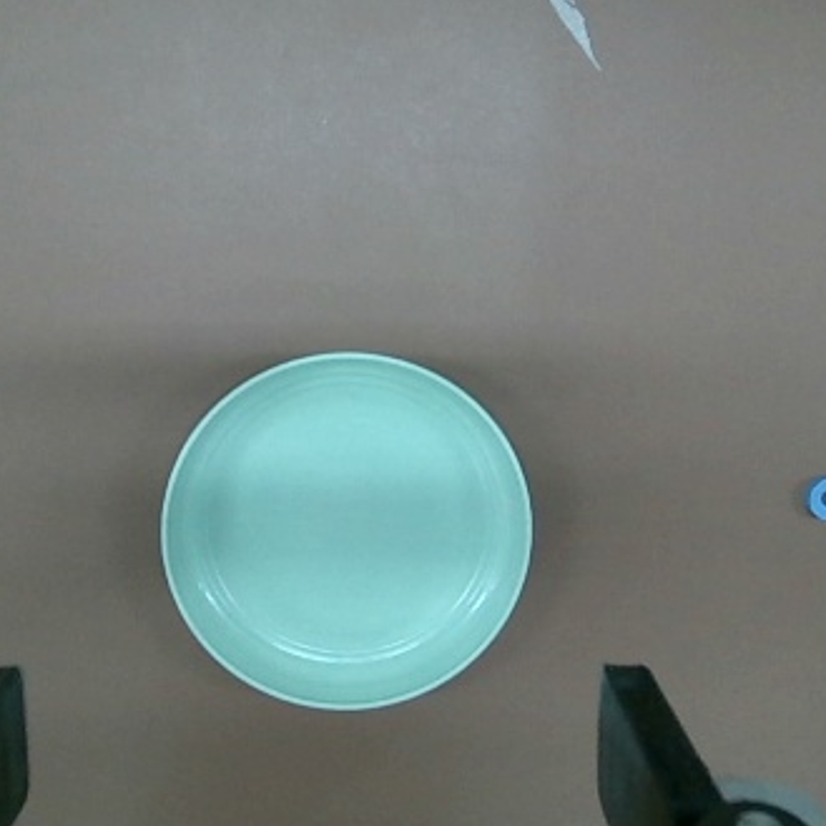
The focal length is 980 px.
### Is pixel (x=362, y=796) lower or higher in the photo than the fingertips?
lower

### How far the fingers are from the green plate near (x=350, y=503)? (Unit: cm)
38.3

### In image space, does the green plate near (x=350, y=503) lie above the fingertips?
yes

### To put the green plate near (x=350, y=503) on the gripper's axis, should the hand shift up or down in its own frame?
down

